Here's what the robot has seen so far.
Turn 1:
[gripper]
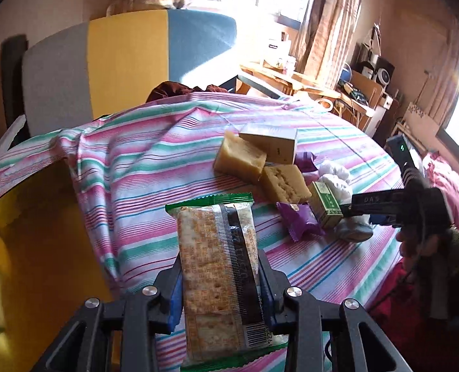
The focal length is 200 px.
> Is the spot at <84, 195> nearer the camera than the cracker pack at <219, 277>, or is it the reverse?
the cracker pack at <219, 277>
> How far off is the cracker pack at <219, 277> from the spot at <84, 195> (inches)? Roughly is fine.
10 inches
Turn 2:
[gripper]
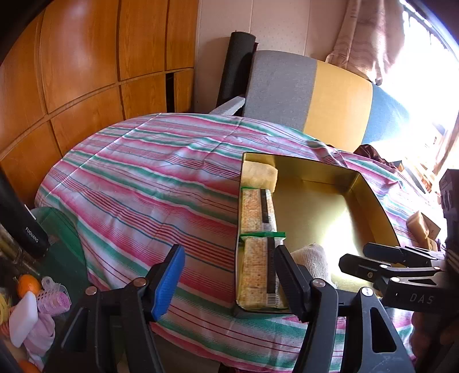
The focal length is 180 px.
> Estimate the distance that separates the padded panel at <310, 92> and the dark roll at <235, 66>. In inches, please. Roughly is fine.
19 inches
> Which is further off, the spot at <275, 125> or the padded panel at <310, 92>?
the padded panel at <310, 92>
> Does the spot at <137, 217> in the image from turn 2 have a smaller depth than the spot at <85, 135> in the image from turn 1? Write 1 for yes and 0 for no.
1
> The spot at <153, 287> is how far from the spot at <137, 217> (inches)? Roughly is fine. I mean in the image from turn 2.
9 inches
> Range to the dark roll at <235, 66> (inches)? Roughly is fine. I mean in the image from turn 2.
34 inches
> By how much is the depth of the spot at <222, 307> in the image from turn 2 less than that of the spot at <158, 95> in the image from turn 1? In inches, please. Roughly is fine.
16 inches
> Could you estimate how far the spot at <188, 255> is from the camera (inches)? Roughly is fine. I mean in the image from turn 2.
9 inches
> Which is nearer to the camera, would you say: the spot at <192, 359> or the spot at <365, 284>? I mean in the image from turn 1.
the spot at <192, 359>
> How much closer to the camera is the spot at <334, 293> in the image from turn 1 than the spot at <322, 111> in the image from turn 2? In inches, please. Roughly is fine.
24 inches
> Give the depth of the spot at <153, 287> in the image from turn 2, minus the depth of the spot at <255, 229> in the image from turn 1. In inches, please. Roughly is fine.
-7 inches
